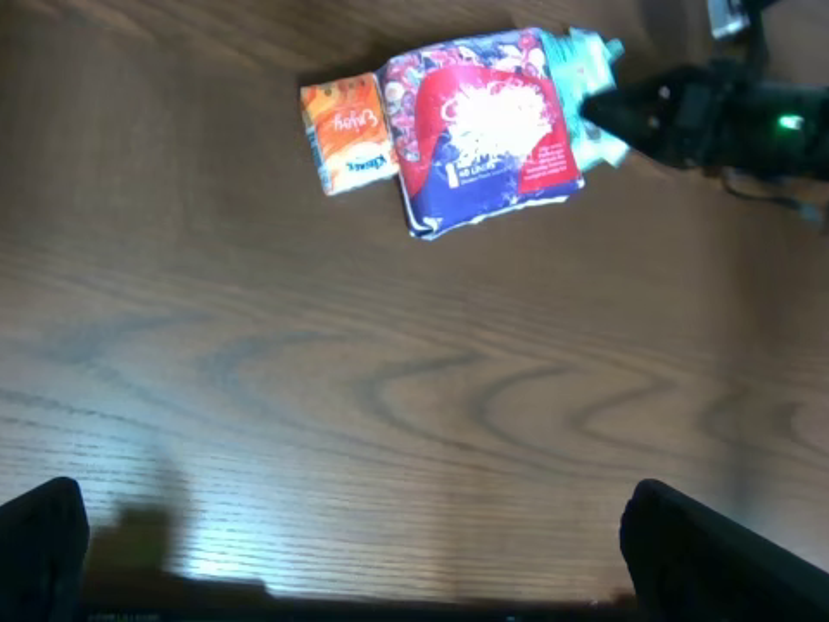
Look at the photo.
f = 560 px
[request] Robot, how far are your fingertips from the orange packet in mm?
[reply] 344 mm
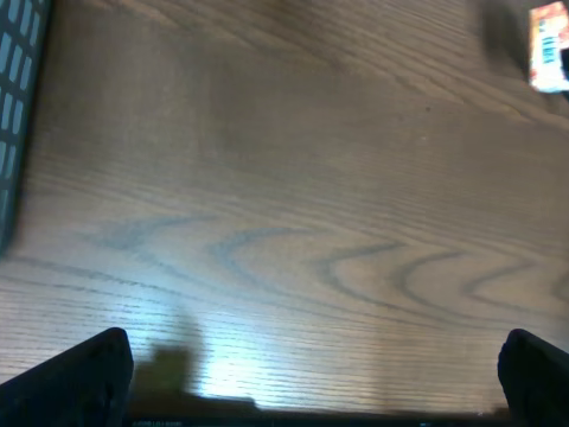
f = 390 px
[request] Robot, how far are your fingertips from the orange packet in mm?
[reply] 419 mm
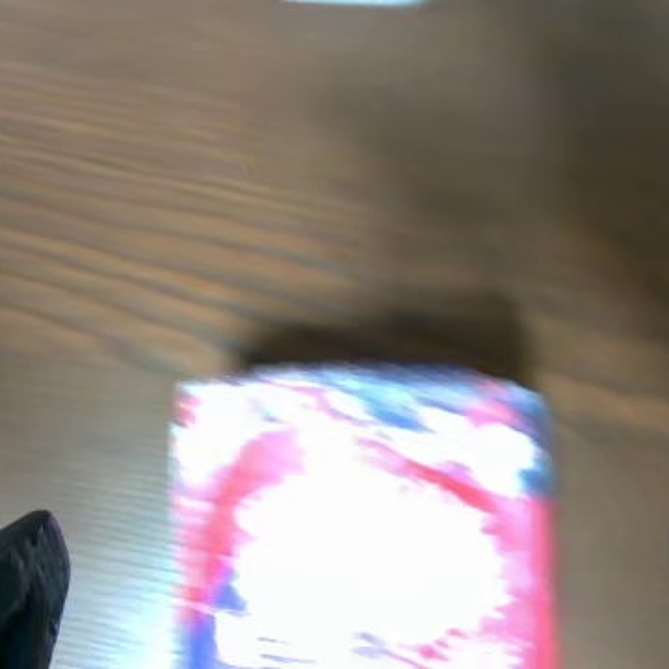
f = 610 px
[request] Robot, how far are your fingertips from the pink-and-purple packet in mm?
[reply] 112 mm
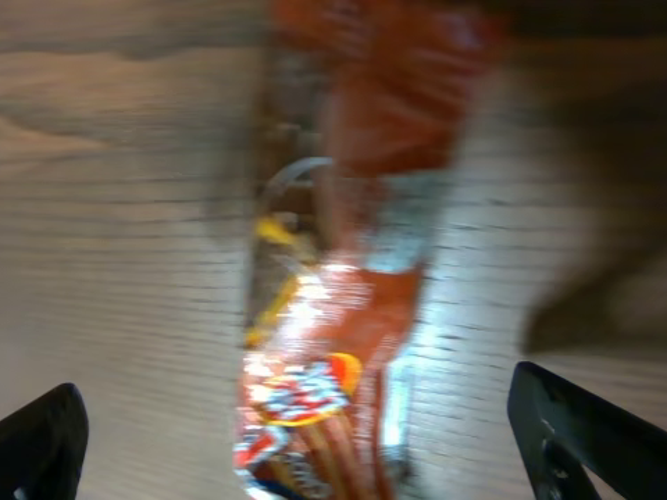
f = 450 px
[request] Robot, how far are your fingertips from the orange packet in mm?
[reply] 72 mm
